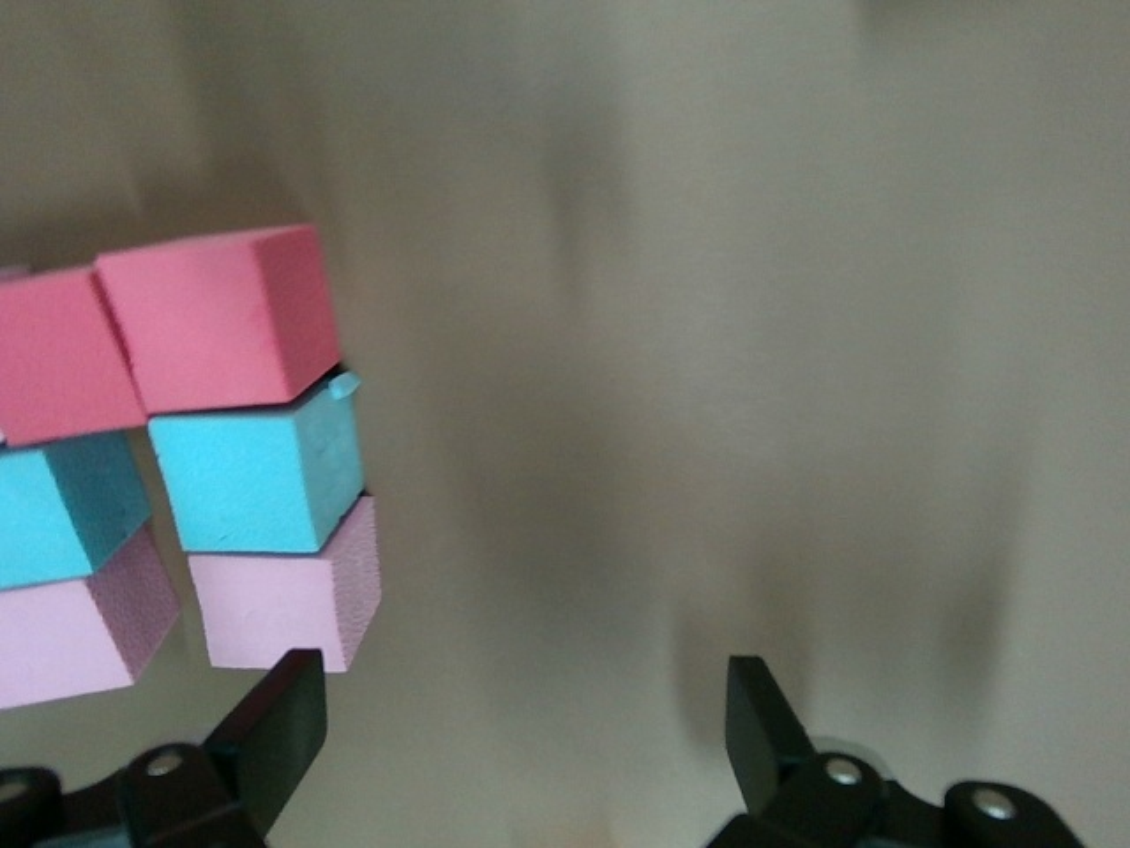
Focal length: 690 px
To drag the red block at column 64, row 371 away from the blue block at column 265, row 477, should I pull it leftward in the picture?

yes

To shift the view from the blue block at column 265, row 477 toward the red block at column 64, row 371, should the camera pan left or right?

left

